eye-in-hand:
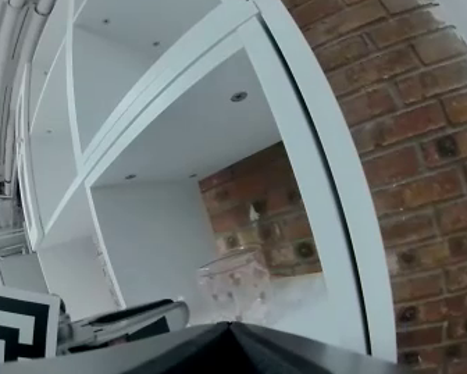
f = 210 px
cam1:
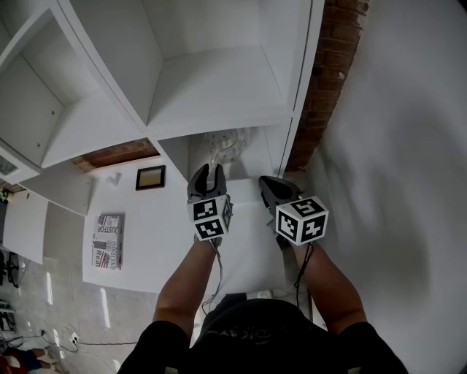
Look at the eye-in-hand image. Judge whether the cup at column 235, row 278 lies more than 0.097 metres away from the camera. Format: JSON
{"result": true}
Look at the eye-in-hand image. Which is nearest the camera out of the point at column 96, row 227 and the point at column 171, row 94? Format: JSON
{"result": "point at column 171, row 94"}
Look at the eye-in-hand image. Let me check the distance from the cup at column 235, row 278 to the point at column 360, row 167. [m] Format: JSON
{"result_m": 0.172}
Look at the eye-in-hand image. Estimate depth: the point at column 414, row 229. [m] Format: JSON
{"result_m": 0.305}
